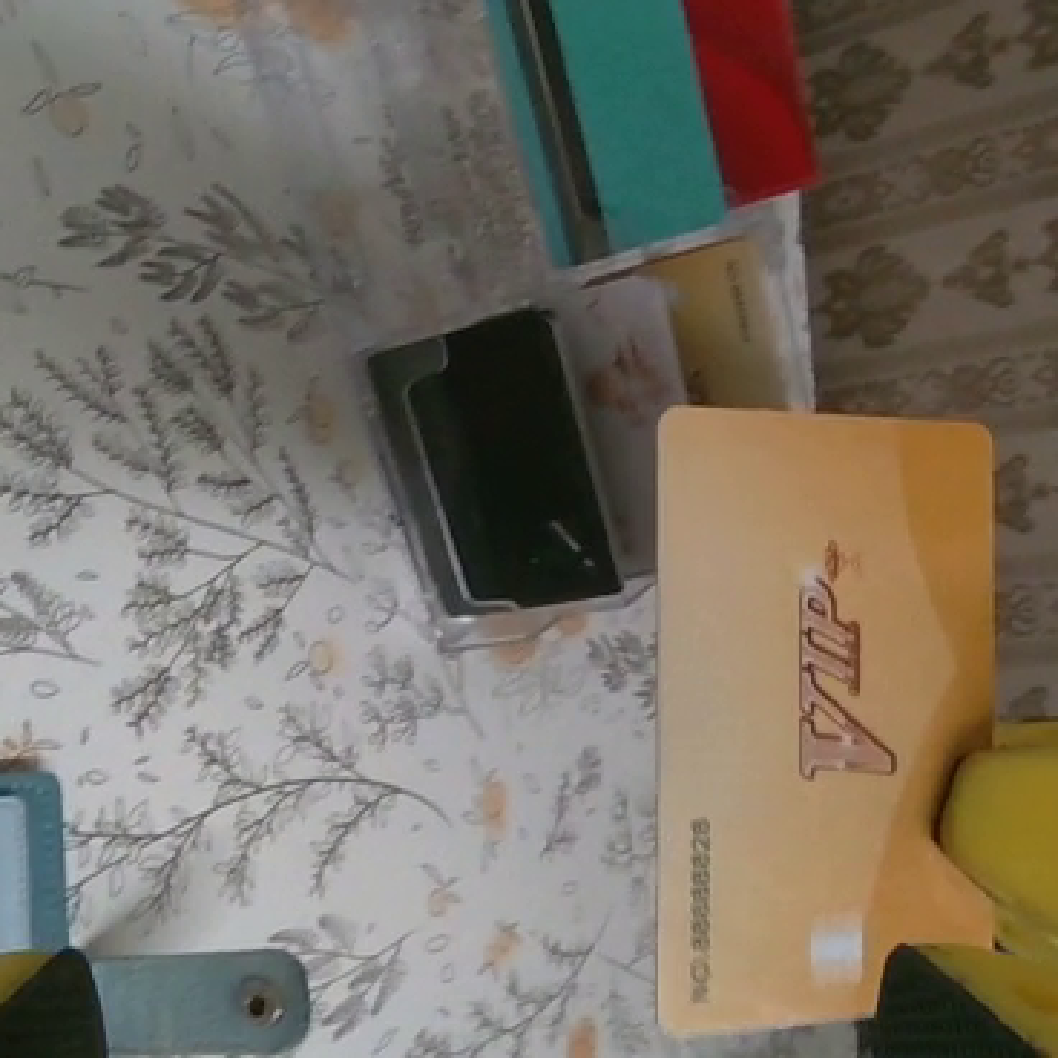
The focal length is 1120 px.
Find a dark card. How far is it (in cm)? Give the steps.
Location: (504, 458)
Endpoints: (458, 328), (524, 608)
Size in pixels = sqrt((524 - 458)^2 + (608 - 328)^2) = 288 px
Actual size ≈ 8.6 cm
Depth = focal length * actual size / size in pixels = 1120 * 8.6 / 288 = 33.4 cm
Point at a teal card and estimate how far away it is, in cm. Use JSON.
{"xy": [648, 70], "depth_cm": 32.0}
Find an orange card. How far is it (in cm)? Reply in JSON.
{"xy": [820, 717], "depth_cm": 15.6}
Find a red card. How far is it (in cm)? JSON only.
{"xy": [748, 27], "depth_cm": 32.7}
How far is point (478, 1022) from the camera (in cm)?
35.6
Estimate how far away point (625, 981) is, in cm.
43.5
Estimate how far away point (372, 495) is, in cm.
33.4
